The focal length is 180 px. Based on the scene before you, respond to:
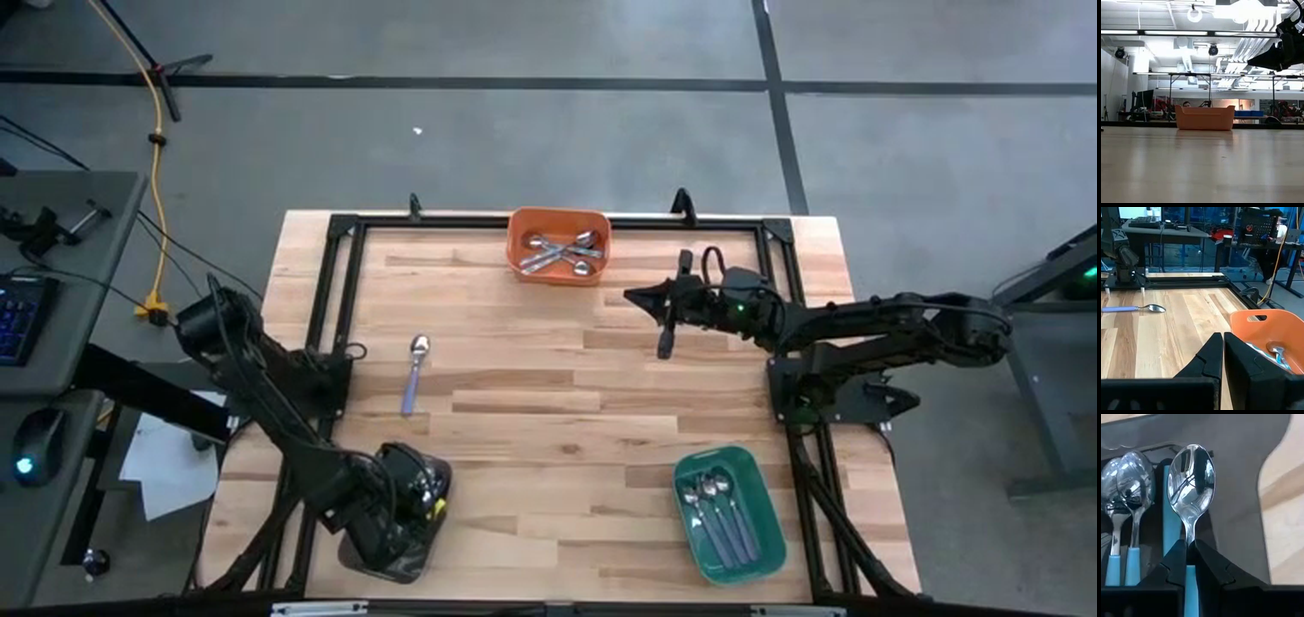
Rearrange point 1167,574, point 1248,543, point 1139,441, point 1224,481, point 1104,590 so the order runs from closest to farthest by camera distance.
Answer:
point 1104,590, point 1167,574, point 1139,441, point 1224,481, point 1248,543

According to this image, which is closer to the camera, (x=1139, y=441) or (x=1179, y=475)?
(x=1179, y=475)

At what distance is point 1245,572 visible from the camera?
70 mm

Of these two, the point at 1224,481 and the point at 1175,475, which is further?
the point at 1224,481

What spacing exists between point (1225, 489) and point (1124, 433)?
0.303 ft

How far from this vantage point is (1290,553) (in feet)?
0.680

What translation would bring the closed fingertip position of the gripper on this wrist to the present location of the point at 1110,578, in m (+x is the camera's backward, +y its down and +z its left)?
(-0.005, 0.022, 0.054)

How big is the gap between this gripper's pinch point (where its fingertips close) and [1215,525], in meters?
0.061

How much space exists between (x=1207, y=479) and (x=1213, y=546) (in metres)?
0.082

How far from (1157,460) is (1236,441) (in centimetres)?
6.9

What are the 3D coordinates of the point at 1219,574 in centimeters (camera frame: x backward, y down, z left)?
(-6.7, 2.1, -0.6)

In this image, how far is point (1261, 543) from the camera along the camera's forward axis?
0.627ft

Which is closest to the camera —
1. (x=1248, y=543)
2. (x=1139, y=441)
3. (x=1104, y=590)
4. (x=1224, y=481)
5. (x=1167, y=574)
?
(x=1104, y=590)

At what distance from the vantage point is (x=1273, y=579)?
20.5 centimetres

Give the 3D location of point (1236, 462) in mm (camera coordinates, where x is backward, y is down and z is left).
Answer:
(-163, -46, -28)

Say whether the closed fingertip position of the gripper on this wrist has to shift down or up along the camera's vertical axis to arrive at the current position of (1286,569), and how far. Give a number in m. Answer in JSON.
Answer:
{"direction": "down", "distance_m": 0.038}

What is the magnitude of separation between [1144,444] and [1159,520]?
0.058 metres

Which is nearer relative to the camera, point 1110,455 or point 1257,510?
point 1110,455

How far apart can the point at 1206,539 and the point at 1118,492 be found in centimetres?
8.6

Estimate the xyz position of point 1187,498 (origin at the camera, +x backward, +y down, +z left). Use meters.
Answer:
(-0.103, -0.009, 0.009)

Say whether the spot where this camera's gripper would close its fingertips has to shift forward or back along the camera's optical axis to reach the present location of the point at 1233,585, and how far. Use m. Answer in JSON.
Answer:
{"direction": "back", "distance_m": 0.051}

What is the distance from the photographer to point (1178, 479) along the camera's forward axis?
103 mm

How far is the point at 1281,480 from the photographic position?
0.607 ft

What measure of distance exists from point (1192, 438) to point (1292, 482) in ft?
0.356

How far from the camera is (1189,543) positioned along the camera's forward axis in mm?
100

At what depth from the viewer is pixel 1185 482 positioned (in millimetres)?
103

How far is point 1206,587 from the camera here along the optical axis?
0.076 m
